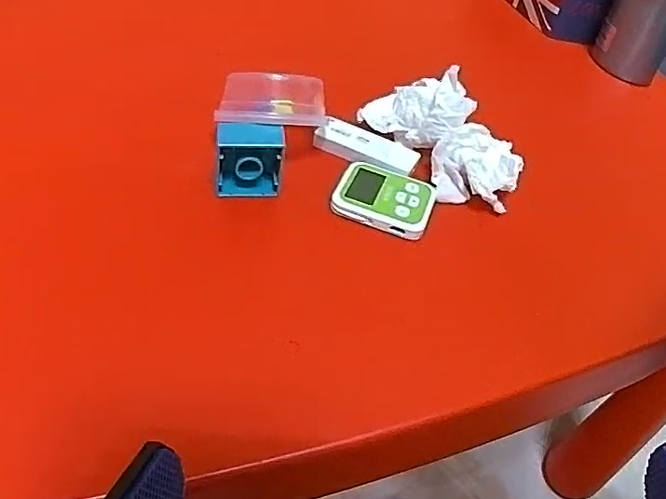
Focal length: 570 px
Reading the scene left to right like a line of text, which comes first, the blue block at (251, 152) or the green timer? Return JSON.
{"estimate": "the blue block"}

If you subtract the horizontal image position of the blue block at (251, 152) from that of the green timer, measured from the left edge, is the result positive? Return JSON.
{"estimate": "yes"}

